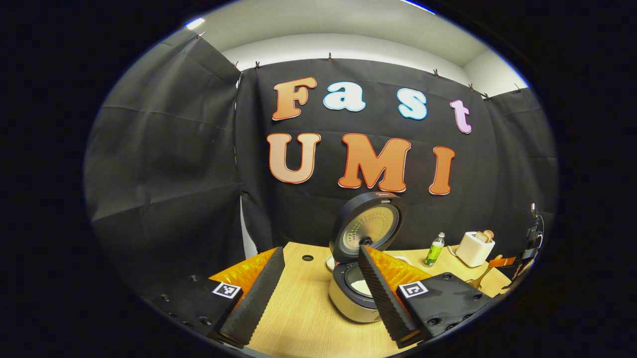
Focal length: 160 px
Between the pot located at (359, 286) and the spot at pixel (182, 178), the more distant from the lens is the spot at pixel (182, 178).
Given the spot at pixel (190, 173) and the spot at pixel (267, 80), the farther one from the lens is the spot at pixel (267, 80).
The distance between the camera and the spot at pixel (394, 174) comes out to 0.786 metres.
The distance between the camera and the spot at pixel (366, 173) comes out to 0.813 metres.
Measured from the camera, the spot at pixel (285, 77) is 0.858 metres away.
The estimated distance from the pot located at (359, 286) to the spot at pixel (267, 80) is 1.408 metres.
